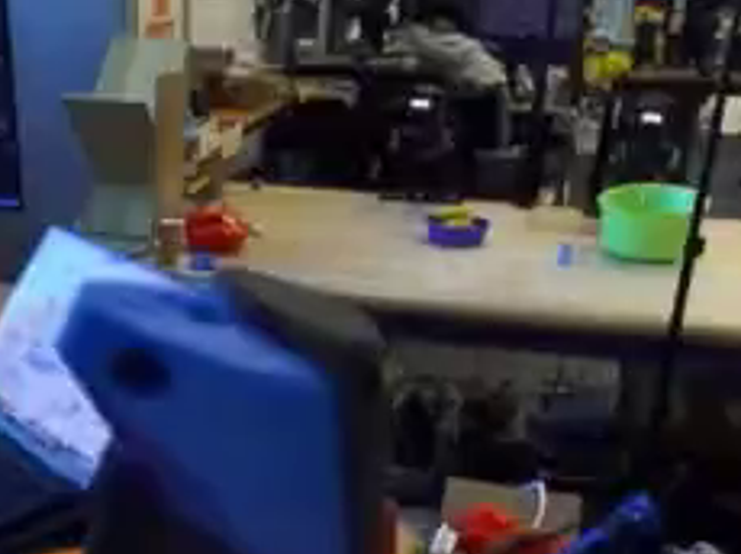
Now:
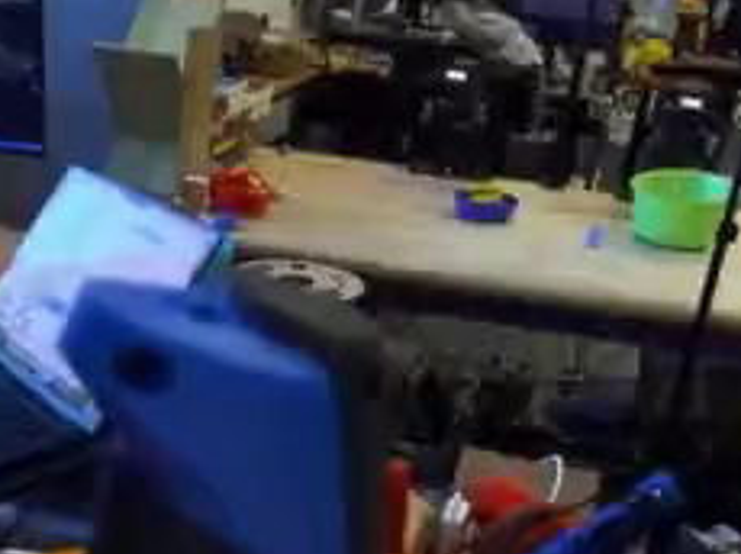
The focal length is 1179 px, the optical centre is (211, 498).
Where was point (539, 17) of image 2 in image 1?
[499, 36]
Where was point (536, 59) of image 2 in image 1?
[499, 78]
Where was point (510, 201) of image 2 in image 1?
[481, 223]
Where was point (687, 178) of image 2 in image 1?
[653, 190]
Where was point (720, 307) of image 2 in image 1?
[692, 318]
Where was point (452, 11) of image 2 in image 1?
[413, 35]
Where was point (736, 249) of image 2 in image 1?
[704, 261]
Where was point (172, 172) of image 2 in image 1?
[148, 215]
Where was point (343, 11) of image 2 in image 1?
[306, 40]
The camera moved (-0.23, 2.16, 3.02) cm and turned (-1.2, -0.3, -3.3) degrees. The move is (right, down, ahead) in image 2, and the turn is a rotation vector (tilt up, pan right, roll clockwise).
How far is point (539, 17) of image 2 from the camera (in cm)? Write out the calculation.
Same point in image 1: (499, 36)
Lens distortion: small
Corrected for the turn = (499, 36) rotated by (1.2, 0.3, 3.3) degrees = (535, 24)
Disparity in y = 24 - 17 = 7 px, too small to triangulate
Depth by eye ≈ 455.4 cm
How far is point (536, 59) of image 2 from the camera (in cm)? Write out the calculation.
Same point in image 1: (499, 78)
Lens distortion: small
Corrected for the turn = (499, 78) rotated by (1.2, 0.3, 3.3) degrees = (532, 67)
Disparity in y = 67 - 59 = 8 px, too small to triangulate
Depth by eye ≈ 419.0 cm
